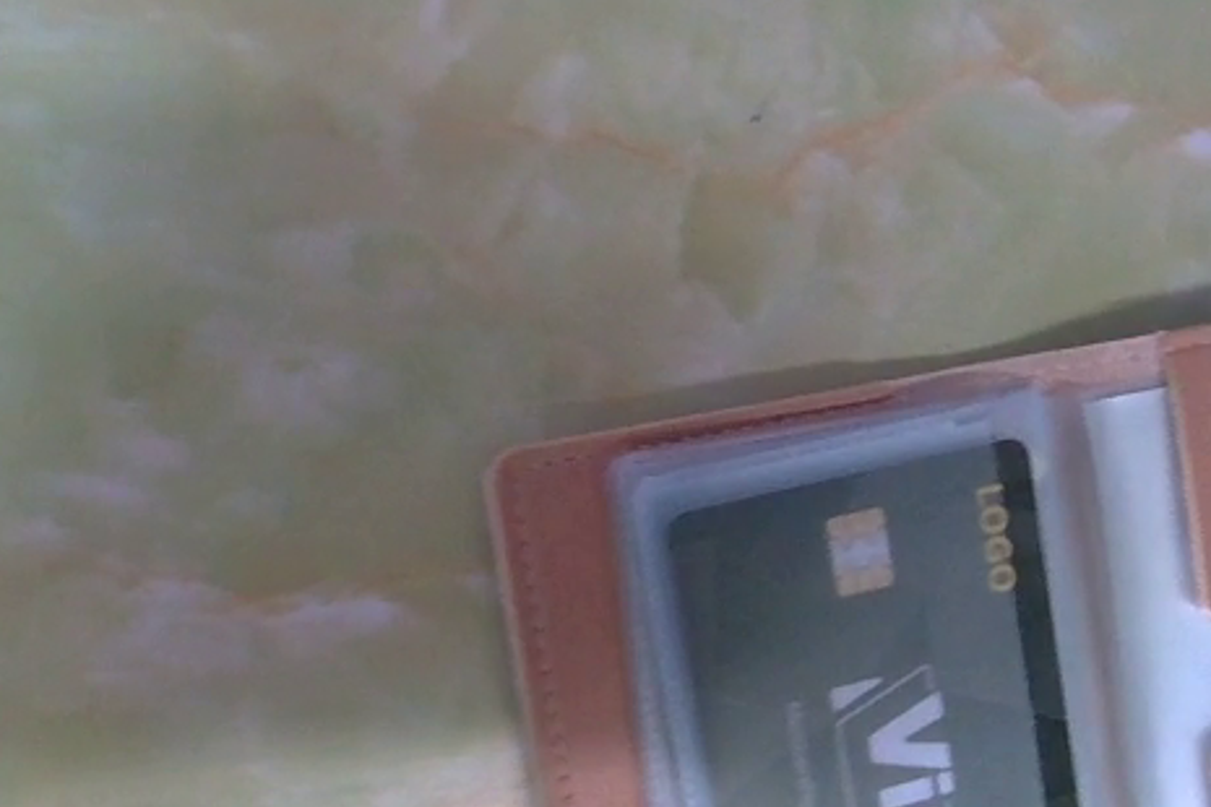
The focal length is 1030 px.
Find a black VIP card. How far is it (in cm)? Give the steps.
Location: (873, 711)
Endpoints: (696, 801), (1068, 748)
Size in pixels = √((1068 − 696)² + (801 − 748)²) = 376 px
Actual size ≈ 5.7 cm
Distance = focal length × actual size / size in pixels = 1030 × 5.7 / 376 = 15.6 cm
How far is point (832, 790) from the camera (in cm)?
14.5
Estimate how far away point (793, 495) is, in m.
0.141
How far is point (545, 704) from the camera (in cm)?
14.3
